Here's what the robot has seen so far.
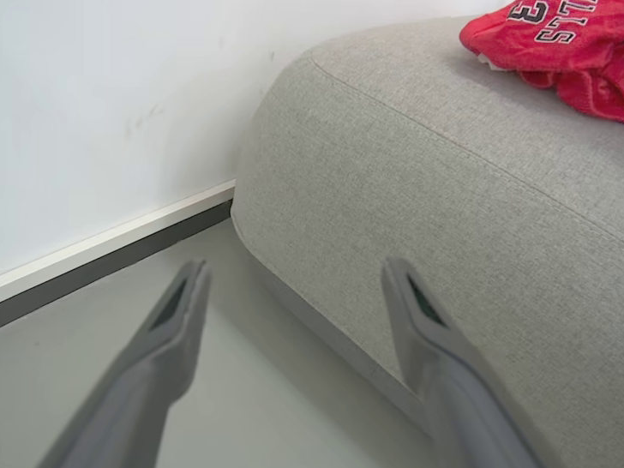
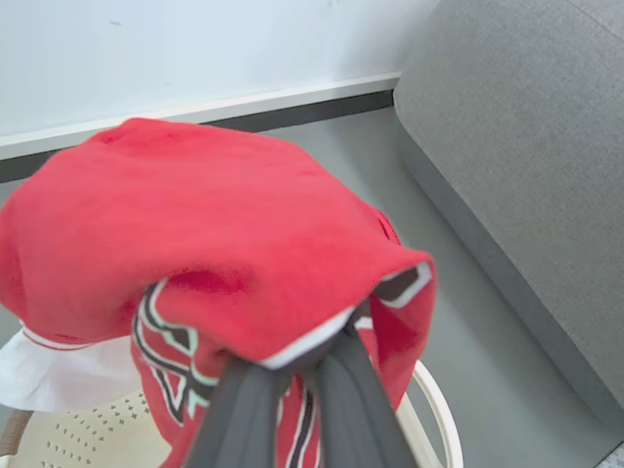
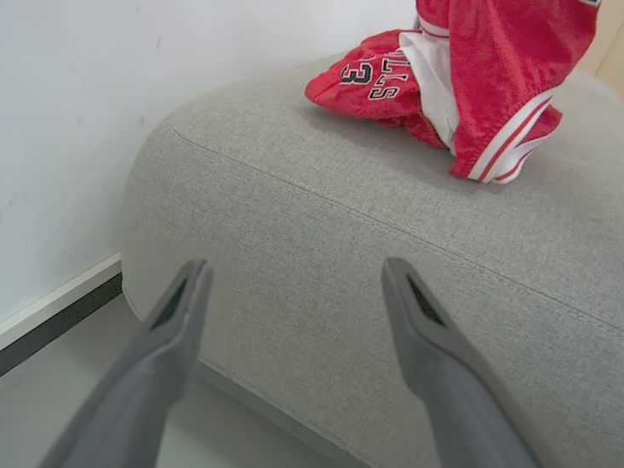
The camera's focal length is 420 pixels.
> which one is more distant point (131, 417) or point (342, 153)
The more distant is point (342, 153).
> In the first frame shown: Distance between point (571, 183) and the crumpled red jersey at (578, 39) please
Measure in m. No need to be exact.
About 0.11 metres.
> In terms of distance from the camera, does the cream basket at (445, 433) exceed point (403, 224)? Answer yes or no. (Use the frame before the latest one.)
No
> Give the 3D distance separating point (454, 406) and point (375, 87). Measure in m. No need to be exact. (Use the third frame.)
It comes to 0.32 metres.
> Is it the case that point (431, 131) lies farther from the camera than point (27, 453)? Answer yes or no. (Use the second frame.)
Yes
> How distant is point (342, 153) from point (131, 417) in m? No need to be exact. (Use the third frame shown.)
About 0.31 metres.
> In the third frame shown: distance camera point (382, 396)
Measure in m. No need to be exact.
It's about 0.34 metres away.
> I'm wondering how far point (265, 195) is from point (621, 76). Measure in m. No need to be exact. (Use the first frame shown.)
Best guess: 0.33 metres.
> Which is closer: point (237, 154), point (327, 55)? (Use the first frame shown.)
Point (327, 55).
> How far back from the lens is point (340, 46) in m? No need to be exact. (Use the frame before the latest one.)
I'd estimate 0.64 metres.
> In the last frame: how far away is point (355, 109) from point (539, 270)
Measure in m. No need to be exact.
About 0.19 metres.
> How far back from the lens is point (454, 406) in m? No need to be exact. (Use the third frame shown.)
The depth is 0.07 metres.
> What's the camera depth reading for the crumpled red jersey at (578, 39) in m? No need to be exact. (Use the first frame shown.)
Roughly 0.32 metres.
